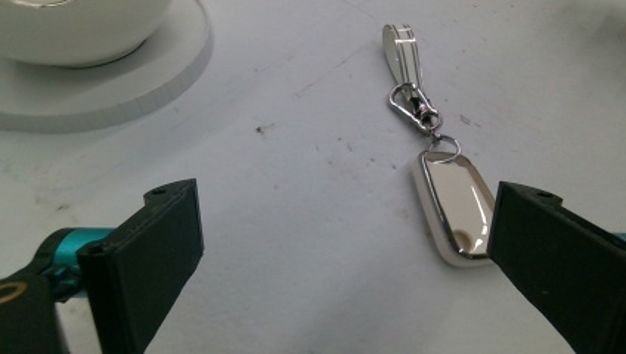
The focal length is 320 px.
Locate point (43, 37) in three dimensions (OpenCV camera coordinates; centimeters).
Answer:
(-13.5, -7.0, 15.9)

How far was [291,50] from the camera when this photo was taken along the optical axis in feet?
0.836

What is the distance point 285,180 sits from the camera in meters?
0.191

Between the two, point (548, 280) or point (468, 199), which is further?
point (468, 199)

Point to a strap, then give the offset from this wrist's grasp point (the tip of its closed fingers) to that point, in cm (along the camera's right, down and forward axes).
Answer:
(402, 46), offset (5.7, -10.5, 12.5)

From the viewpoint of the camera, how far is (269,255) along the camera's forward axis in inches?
6.54

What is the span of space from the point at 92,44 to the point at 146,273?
0.554 ft

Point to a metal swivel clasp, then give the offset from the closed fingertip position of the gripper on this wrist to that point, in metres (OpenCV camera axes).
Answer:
(415, 106), offset (0.061, -0.056, 0.107)

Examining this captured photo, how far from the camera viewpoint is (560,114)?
0.246m

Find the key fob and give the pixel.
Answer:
(453,202)

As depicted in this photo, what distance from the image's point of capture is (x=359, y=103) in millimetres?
231

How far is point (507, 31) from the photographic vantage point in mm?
301

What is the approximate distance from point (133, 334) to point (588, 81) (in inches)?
14.12

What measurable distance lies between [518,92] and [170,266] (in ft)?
0.927

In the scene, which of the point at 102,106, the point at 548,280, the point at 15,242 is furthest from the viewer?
the point at 102,106

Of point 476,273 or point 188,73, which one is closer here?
point 476,273

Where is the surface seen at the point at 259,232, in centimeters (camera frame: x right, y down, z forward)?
(-2.9, 3.0, 17.2)

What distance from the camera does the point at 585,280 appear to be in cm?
6.7

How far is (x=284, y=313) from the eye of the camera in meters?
0.153
